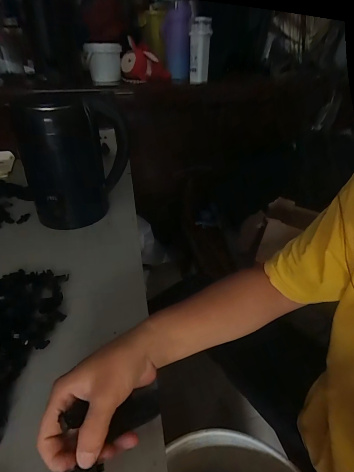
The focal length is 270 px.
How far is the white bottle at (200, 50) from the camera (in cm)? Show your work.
Edges: (201, 16), (200, 83)
True span ≈ 20.3 cm
Span in the image = sqrt((201 - 200)^2 + (83 - 16)^2) = 67 px
Distance = focal length * true span / span in the image = 270 * 20.3 / 67 = 81.8 cm
